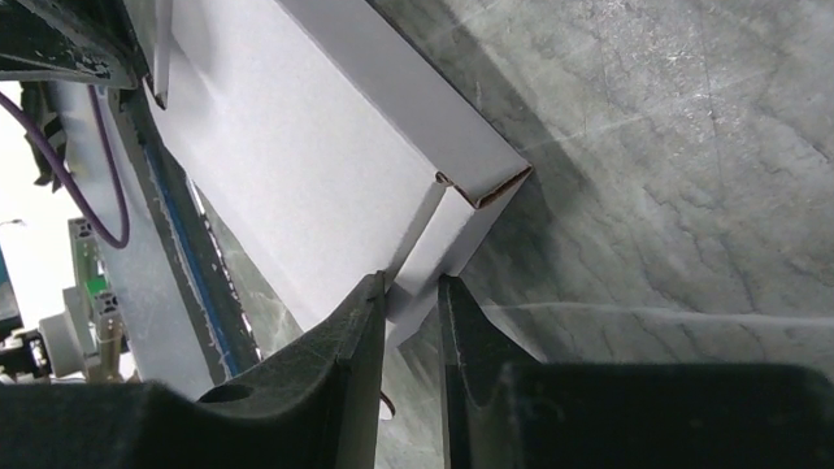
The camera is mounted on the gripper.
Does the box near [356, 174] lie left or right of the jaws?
left
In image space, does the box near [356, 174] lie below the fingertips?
no
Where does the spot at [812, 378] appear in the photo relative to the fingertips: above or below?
below
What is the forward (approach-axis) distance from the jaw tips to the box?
0.7 inches
